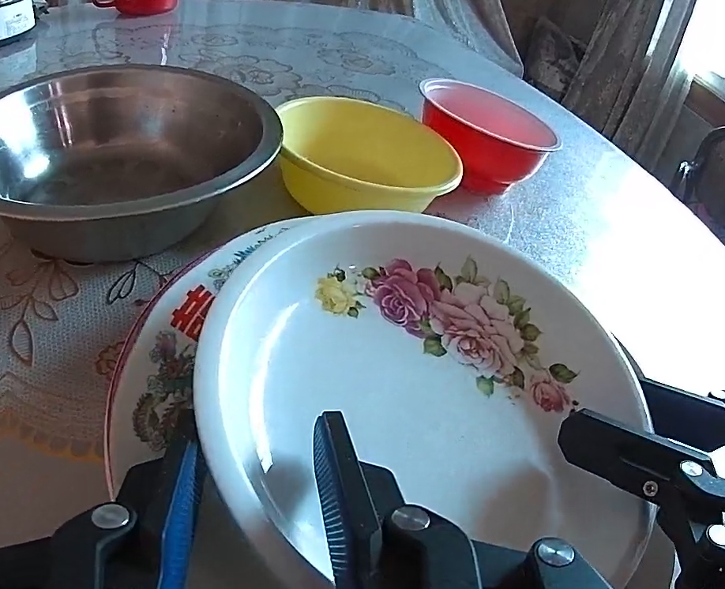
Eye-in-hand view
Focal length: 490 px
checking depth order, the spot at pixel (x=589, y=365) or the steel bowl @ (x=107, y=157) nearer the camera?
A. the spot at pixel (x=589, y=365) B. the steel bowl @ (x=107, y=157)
A.

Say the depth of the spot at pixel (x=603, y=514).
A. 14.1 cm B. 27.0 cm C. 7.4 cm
A.

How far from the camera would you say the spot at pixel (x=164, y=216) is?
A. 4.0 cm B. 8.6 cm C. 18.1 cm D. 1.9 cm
C.

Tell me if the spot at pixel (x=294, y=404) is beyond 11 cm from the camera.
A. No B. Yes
B.

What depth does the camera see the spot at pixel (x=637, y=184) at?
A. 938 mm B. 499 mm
B.

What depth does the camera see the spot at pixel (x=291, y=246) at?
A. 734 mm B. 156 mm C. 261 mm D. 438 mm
B.

